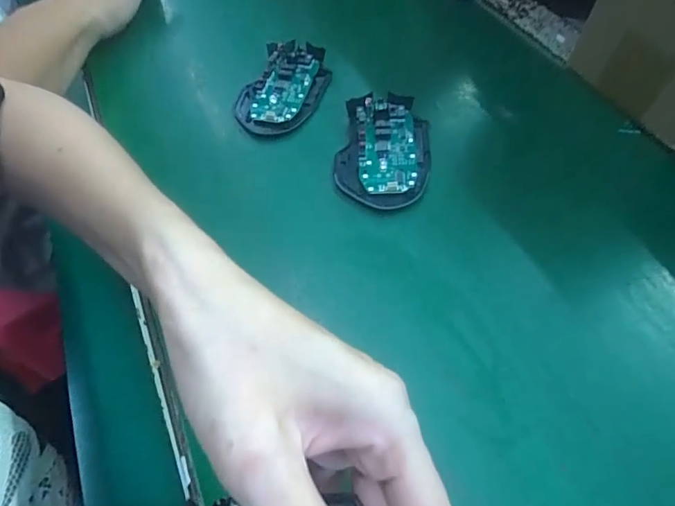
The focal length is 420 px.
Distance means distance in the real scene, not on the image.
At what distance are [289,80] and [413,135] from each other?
0.432ft

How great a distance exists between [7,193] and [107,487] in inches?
6.75

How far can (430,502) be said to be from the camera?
0.405 feet

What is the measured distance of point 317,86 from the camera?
0.389 meters

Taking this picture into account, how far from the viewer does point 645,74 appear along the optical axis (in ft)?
1.037

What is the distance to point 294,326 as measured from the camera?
0.137 meters

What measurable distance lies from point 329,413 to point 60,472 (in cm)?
19.0

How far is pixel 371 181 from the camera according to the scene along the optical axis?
0.321 meters

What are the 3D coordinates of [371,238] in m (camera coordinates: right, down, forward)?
(0.025, -0.011, 0.302)

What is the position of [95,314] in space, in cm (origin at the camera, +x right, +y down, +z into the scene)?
(-15.8, 4.0, 27.5)

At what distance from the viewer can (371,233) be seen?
304 millimetres

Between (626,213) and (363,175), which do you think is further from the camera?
(626,213)

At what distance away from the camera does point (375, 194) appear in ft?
1.034

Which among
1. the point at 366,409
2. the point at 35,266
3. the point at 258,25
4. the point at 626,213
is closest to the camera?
the point at 366,409

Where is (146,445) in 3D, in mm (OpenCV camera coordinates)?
(-112, 113, 245)

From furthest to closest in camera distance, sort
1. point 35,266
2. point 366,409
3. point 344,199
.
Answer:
point 35,266 → point 344,199 → point 366,409

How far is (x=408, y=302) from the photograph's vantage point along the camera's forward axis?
0.281 m

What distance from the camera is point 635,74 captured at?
1.054 feet

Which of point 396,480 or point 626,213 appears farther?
point 626,213

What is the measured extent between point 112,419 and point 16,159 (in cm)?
15.5

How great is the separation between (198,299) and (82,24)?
0.401 m

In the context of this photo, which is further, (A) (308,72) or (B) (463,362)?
(A) (308,72)

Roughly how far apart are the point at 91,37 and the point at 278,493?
459mm
